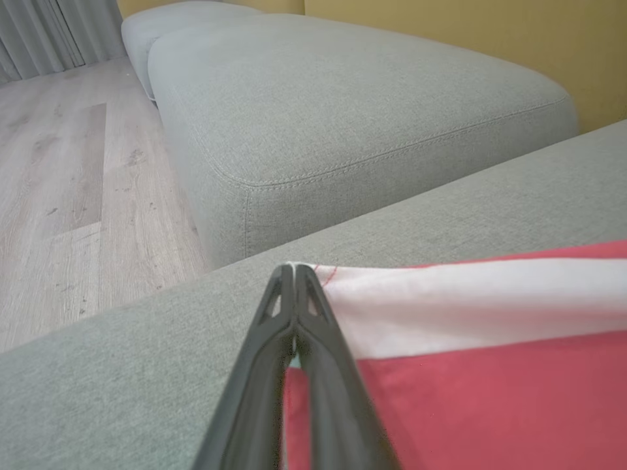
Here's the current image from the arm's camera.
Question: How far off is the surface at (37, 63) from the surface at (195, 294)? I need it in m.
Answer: Somewhere around 3.399 m.

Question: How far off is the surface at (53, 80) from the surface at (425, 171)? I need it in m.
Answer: Somewhere around 2.993 m.

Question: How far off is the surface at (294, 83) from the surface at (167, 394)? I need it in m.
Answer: Somewhere around 0.439 m.

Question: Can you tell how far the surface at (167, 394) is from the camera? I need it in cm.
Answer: It's roughly 12.5 cm from the lens.

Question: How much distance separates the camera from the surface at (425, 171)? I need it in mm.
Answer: Depth: 384 mm.

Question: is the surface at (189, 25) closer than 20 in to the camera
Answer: No

